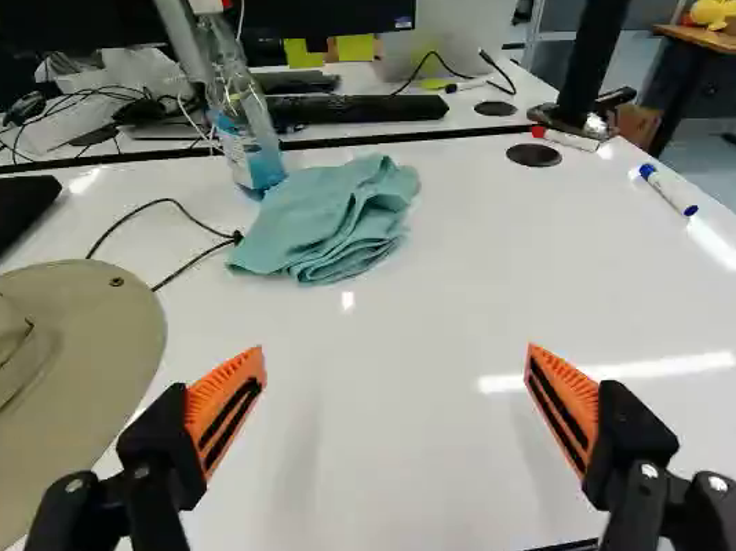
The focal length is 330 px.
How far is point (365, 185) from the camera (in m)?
0.424
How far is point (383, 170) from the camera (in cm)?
47.7
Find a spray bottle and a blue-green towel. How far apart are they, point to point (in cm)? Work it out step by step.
Spray bottle: at (243, 112), depth ≈ 39.8 cm
Blue-green towel: at (332, 221), depth ≈ 37.5 cm
Offset across the image ≈ 17.7 cm
Depth offset = 39.8 - 37.5 = 2.3 cm
Total distance = √(offset across the image² + depth offset²) = √(17.7² + 2.3²) = 17.8 cm
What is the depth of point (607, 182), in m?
0.488
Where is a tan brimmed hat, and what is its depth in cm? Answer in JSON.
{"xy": [61, 353], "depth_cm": 27.0}
